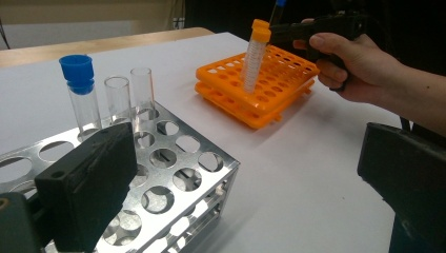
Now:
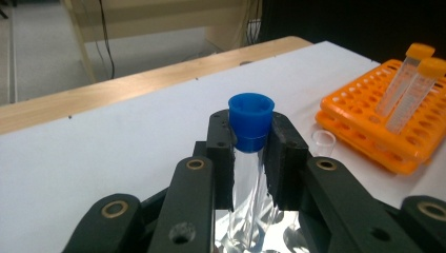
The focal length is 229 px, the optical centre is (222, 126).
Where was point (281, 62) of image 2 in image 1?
[179, 46]
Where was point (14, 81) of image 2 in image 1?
out of view
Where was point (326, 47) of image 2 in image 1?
[225, 37]
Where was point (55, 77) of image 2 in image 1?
out of view
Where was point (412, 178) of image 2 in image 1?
[268, 132]
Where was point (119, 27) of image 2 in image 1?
[17, 11]
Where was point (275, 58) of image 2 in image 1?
[174, 42]
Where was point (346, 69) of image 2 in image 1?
hidden
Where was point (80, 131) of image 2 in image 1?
out of view
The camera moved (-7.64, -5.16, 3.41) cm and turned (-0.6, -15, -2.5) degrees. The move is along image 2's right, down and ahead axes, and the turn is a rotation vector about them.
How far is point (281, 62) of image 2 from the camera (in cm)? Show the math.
Same point in image 1: (179, 46)
Lens distortion: small
Without the rotation = (179, 46) rotated by (0.6, 15, 2.5) degrees = (243, 44)
Shift in x = 243 - 281 = -38 px
Pixels from centre = 243 - 222 = 21 px
Depth = (focal length * move right - pixels from centre * move ahead) / shift = (229 * (-7.64) - 21 * 3.41) / (-38) = (-1749.56 - 71.61) / (-38) = -1821.17 / (-38) = 47.9 cm
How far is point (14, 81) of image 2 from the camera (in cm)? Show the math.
Same point in image 1: out of view, so can't triangulate
Depth by eye: about 152.9 cm
